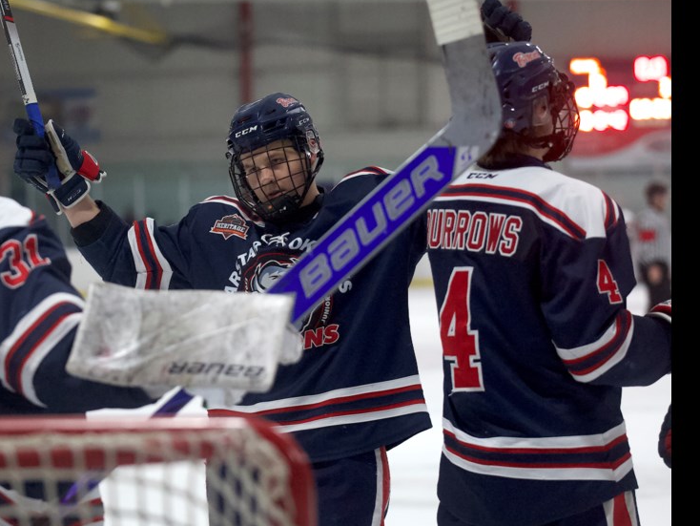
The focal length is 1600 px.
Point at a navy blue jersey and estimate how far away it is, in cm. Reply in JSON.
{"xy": [535, 344], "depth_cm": 343.4}
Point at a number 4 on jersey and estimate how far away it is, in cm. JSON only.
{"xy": [461, 333], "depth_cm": 352.9}
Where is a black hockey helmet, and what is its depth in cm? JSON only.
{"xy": [265, 134], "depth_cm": 384.2}
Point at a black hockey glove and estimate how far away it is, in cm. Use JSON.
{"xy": [57, 157], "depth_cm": 391.7}
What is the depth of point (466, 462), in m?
3.55
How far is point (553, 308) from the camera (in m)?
3.37
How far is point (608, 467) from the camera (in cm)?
339.4
